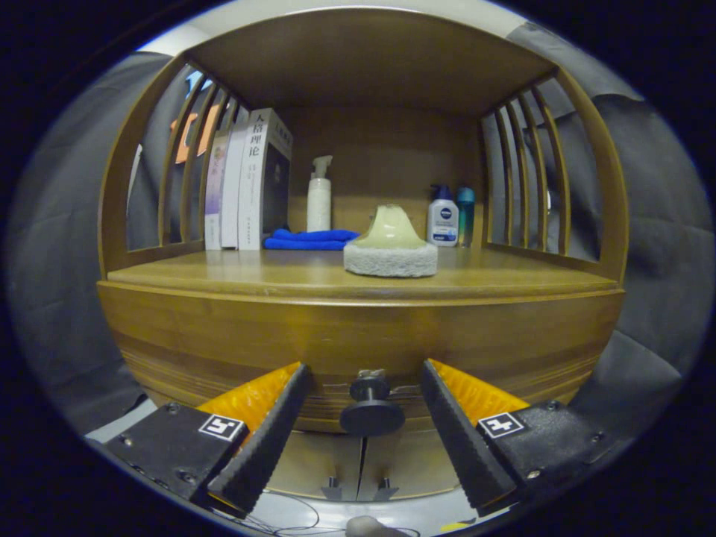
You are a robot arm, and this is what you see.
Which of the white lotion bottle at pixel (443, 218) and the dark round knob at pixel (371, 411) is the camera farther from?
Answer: The white lotion bottle
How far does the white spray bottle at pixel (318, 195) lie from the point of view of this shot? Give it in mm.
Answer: 418mm
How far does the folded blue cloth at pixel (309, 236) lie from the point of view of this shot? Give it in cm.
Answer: 34.1cm
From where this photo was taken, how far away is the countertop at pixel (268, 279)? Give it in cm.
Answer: 15.1cm
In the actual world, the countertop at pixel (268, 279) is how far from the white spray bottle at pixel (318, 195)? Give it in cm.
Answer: 31.2cm
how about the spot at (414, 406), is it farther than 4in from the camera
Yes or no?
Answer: Yes
